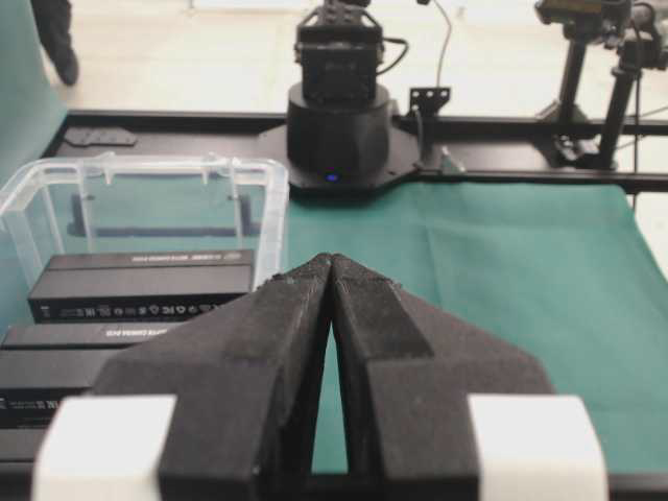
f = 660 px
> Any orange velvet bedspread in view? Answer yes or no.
No
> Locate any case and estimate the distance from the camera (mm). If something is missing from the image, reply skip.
<272, 209>, 410 millimeters
